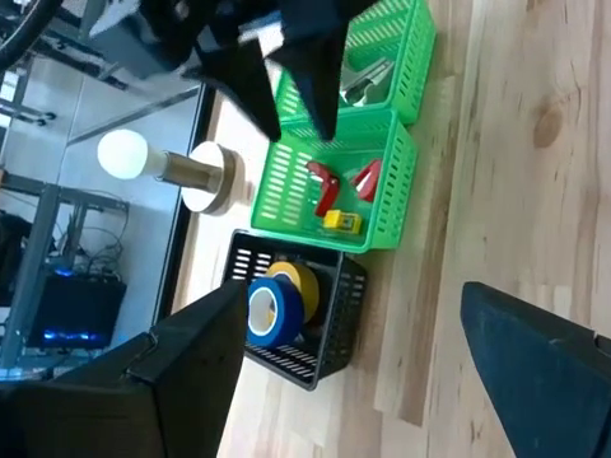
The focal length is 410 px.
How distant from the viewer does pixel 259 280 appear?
15.21 inches

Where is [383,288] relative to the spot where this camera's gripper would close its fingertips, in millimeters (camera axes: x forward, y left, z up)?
(239, -54, -30)

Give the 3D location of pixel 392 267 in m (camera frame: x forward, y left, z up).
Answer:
(0.346, -0.074, -0.033)

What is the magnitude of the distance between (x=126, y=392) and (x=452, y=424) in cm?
28.4

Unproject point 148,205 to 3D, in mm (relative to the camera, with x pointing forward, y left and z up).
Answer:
(2983, 1127, 168)

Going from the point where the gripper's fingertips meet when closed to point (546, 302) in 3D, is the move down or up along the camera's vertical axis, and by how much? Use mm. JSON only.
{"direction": "down", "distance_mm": 27}

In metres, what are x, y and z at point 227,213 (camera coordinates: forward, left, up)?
(0.552, 0.104, 0.021)

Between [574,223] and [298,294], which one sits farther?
[298,294]

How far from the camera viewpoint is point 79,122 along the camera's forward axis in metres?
3.985

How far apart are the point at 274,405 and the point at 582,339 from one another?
38.3 cm

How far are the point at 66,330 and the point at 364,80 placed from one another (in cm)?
294.9

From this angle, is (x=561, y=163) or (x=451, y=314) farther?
(x=451, y=314)

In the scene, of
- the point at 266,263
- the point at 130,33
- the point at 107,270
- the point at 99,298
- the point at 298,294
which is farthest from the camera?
the point at 107,270

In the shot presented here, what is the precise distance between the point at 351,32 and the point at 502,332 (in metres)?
0.392

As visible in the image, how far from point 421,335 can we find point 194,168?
37.1 cm

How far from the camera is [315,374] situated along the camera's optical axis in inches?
12.29

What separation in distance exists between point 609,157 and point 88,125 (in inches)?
172.88

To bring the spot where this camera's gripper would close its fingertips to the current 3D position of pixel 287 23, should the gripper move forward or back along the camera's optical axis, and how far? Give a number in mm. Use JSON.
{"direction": "forward", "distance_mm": 93}

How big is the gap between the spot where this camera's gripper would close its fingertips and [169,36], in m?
0.151

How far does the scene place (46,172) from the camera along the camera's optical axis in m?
3.676

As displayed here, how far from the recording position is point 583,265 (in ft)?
0.807

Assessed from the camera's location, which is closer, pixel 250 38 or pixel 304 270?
pixel 250 38

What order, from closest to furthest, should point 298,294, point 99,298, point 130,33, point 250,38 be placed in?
point 130,33 < point 250,38 < point 298,294 < point 99,298

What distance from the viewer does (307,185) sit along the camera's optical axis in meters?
0.435

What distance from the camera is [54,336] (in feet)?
8.787

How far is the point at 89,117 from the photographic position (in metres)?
3.948

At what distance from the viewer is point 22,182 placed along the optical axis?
115.98 inches
